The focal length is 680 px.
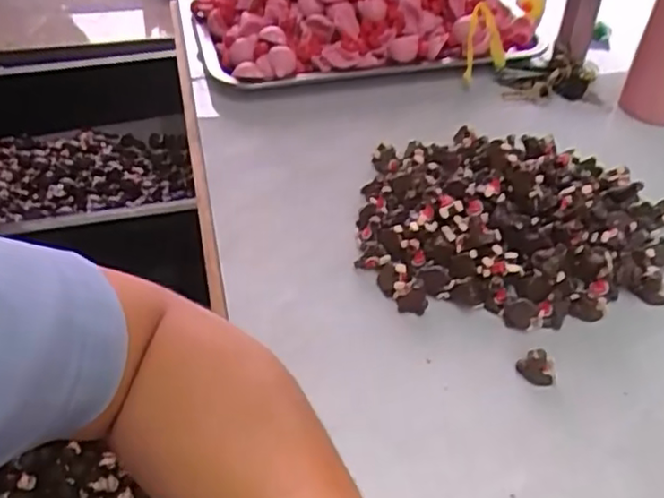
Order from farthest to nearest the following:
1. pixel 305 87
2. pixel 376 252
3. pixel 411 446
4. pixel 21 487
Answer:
1. pixel 21 487
2. pixel 305 87
3. pixel 376 252
4. pixel 411 446

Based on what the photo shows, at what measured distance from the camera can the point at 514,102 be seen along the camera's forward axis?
65.6 cm

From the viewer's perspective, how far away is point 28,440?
29.7 centimetres

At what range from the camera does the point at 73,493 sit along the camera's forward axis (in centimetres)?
74.6

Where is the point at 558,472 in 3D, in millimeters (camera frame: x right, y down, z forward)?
(126, 125, 378)

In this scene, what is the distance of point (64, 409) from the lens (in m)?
0.304

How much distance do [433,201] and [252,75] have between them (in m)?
0.234

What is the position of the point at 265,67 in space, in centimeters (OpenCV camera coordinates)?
(-6.2, -17.1, 63.7)

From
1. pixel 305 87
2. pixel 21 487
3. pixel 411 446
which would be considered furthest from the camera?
pixel 21 487

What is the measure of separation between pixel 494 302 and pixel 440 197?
0.289 ft

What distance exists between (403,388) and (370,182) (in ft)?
0.616

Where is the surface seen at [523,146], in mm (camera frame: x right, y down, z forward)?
(156, -84, 552)

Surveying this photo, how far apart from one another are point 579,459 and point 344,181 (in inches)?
10.96

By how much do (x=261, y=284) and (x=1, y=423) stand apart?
234 millimetres

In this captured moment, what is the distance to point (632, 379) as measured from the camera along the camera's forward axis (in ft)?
1.381

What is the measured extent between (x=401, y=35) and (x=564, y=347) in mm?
356

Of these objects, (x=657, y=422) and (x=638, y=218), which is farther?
(x=638, y=218)

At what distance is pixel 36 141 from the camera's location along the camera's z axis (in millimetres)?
996

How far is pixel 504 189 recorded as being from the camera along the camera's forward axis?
0.491 metres

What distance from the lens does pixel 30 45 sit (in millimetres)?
2028

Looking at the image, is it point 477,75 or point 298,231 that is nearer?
point 298,231

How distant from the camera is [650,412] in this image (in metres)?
0.405

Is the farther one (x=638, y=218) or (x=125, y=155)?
(x=125, y=155)
